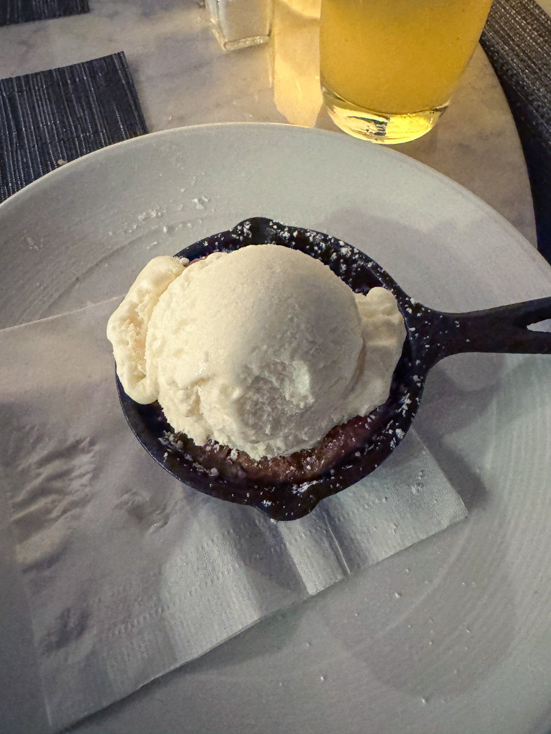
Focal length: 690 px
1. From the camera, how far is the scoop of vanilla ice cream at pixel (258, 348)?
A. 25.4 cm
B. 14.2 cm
A
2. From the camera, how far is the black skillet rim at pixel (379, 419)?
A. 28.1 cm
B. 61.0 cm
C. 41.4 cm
A
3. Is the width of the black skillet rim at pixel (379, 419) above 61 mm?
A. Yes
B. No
A
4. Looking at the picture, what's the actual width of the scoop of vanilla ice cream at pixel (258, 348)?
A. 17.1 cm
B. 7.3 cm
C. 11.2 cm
C
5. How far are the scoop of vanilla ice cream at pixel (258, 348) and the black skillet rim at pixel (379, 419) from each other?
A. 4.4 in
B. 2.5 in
B
